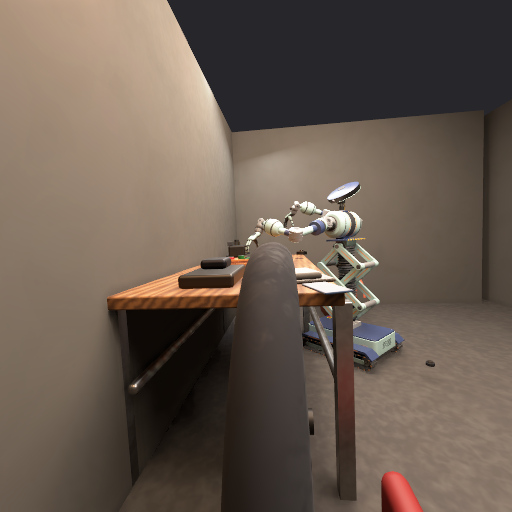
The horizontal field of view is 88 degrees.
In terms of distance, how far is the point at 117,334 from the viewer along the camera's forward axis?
0.996 m

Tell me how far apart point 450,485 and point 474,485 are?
0.286 feet

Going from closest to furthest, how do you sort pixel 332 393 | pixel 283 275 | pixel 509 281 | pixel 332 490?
pixel 283 275, pixel 332 490, pixel 332 393, pixel 509 281

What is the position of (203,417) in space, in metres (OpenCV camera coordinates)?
(-0.287, 0.883, 1.452)

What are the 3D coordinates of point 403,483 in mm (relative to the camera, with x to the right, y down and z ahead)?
(416, 641, 748)

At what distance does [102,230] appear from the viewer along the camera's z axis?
3.071 feet

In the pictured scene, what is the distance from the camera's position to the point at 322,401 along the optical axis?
5.063ft

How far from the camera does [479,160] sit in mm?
3313

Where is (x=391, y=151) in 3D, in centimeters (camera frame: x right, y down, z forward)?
(173.8, -134.1, 340.7)

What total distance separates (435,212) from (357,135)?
4.619ft

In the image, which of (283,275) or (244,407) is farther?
(283,275)

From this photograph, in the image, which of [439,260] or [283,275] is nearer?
[283,275]

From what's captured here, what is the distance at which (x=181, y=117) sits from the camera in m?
1.744

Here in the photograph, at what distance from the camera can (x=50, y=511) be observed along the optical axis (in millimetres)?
693

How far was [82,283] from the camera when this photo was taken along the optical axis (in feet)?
2.736

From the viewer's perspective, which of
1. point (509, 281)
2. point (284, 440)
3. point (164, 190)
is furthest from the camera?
point (509, 281)

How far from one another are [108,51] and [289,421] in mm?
1338

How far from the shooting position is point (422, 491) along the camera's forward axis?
0.985m

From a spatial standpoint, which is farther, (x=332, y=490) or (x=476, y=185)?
(x=476, y=185)

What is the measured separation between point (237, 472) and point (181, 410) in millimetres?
1448

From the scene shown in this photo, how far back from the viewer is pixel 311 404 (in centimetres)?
152.1

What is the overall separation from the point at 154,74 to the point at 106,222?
0.926 m

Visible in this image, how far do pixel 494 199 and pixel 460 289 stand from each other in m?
1.194
